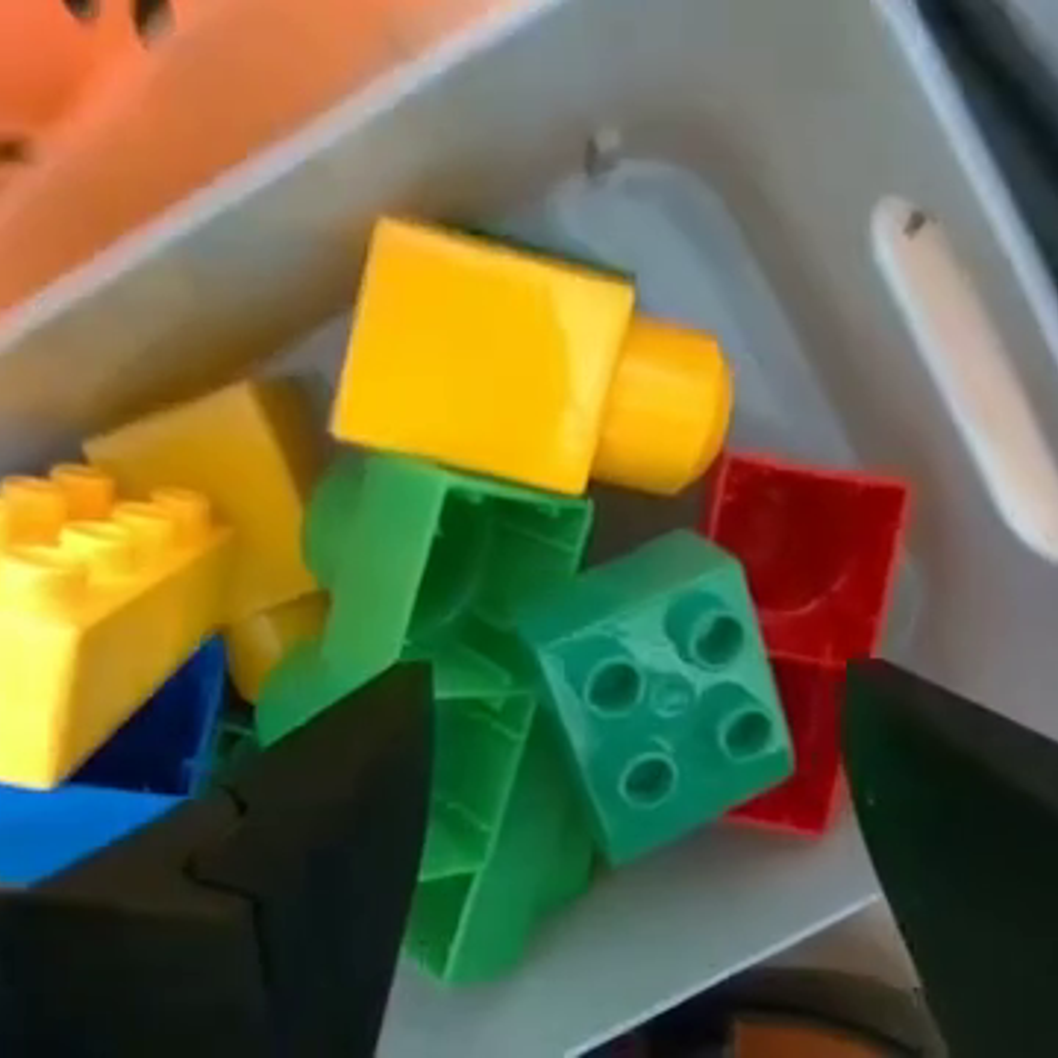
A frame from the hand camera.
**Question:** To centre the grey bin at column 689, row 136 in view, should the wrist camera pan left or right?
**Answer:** right

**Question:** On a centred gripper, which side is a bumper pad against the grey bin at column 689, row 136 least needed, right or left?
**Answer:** left

